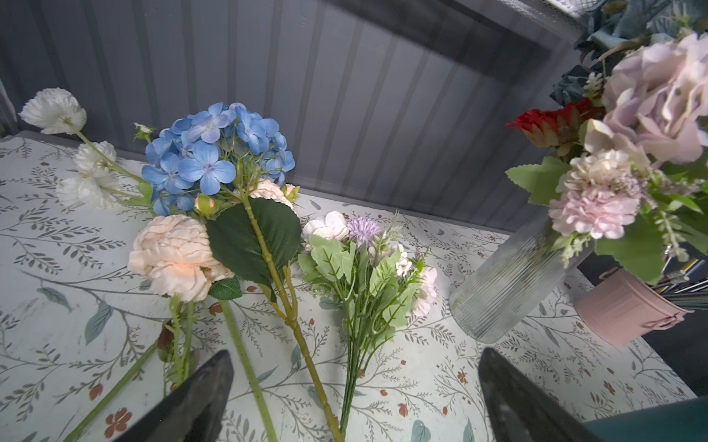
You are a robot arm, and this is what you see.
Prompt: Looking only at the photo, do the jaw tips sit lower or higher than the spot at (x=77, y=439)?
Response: higher

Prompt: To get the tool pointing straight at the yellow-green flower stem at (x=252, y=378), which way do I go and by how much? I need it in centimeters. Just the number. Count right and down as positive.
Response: -9.7, 14.4

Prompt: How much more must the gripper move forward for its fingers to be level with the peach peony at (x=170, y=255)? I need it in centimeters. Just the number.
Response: 11.7

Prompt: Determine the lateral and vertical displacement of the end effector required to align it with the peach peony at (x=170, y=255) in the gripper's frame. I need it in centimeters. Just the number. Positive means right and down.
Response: -15.9, 3.4

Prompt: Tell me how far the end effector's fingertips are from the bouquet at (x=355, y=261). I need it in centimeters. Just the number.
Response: 20.6

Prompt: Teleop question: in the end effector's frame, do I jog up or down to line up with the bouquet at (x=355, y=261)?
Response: down

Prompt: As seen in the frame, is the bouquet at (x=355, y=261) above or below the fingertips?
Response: above

